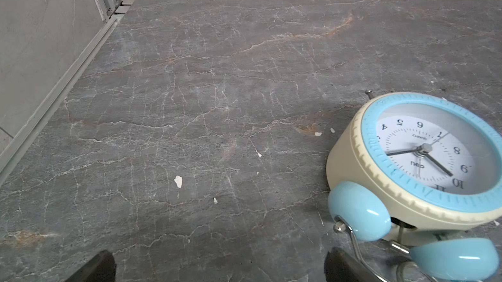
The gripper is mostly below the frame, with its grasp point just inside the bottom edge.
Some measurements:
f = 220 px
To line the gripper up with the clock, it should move 12cm right and 3cm up.
